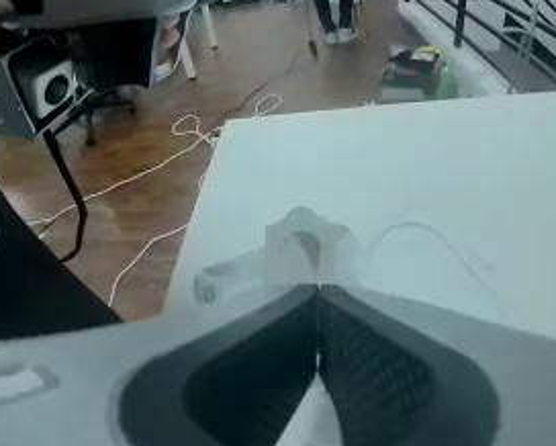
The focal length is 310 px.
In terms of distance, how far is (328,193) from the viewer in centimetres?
29.8

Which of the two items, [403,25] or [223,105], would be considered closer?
[223,105]

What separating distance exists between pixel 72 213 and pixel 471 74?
2395 mm

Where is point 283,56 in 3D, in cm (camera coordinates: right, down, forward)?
(1.7, -142.4, 241.1)

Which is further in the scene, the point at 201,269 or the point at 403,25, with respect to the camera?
the point at 403,25

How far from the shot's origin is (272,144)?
0.36 metres

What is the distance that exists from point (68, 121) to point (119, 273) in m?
1.47

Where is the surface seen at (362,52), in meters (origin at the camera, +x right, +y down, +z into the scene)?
(0.710, -1.425, 2.271)

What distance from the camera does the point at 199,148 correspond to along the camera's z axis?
1.71 meters

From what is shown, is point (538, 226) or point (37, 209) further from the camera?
point (37, 209)

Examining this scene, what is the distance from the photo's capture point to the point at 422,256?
0.778ft

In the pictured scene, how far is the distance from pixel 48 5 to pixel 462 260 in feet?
0.95

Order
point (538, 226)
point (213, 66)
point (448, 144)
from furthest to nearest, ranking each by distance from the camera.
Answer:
point (213, 66)
point (448, 144)
point (538, 226)

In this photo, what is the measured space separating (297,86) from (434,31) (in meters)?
1.26

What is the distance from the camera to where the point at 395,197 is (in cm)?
27.7

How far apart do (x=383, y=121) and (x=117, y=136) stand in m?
2.02

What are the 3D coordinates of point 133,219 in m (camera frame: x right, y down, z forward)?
(-0.681, 0.007, 1.455)

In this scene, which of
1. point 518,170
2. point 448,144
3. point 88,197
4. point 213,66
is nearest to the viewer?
point 518,170

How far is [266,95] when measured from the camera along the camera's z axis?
203.5cm

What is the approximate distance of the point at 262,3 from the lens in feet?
11.97

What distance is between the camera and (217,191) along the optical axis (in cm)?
33.1

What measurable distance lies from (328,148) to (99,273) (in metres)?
1.31

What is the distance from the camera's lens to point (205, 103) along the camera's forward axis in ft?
6.71
